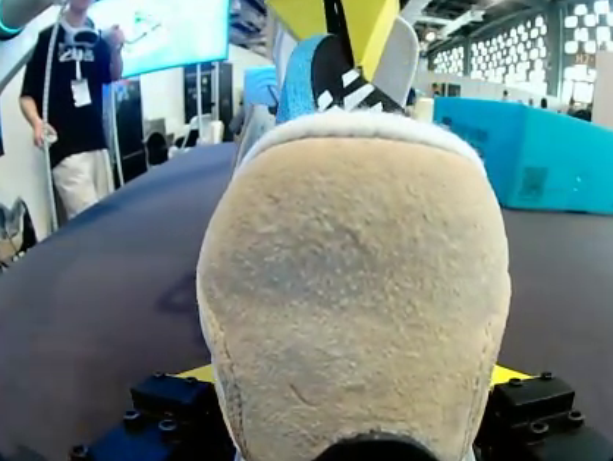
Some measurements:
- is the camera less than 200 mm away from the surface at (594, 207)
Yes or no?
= no
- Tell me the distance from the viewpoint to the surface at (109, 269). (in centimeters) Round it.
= 25
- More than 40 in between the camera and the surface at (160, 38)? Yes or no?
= yes
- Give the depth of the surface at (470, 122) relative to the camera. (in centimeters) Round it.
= 44
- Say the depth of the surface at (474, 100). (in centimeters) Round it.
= 41
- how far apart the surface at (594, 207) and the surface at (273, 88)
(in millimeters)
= 2930
